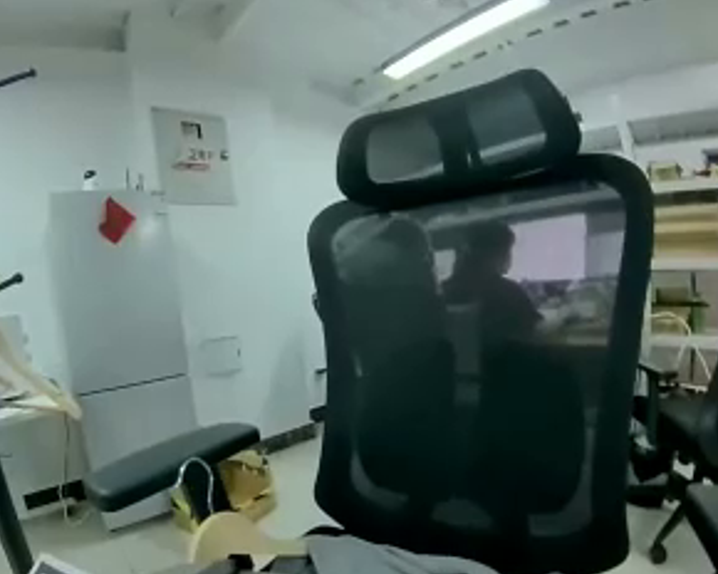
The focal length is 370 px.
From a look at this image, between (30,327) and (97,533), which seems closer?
(97,533)

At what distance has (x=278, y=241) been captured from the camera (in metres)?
2.40

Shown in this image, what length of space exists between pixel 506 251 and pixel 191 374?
1719 mm

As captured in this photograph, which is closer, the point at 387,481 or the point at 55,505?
the point at 387,481

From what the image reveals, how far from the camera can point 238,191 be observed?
2.21 meters

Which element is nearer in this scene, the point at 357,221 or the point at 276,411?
the point at 357,221

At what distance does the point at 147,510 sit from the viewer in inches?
48.03

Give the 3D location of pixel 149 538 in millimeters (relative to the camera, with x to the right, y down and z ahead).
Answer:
(-792, 991, 1094)

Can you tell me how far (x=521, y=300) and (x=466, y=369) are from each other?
4.65 inches

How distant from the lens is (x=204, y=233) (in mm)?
1988

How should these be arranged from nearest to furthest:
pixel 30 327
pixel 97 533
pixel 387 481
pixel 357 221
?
1. pixel 387 481
2. pixel 357 221
3. pixel 97 533
4. pixel 30 327

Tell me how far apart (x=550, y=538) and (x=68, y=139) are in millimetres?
2416

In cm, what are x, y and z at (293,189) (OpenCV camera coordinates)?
(-43.1, -69.0, 265.0)

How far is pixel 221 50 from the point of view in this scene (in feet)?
7.40

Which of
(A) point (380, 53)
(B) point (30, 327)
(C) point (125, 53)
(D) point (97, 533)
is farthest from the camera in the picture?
(A) point (380, 53)

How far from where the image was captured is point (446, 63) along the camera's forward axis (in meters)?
3.29

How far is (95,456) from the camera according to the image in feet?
3.64

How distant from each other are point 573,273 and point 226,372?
72.43 inches

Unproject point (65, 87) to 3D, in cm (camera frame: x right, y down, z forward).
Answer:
(-149.2, -123.5, 163.7)

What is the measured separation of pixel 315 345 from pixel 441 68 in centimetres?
266.7

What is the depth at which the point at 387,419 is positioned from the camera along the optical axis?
55.2 centimetres

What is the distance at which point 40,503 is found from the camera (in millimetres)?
1160

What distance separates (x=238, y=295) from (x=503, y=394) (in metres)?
1.83
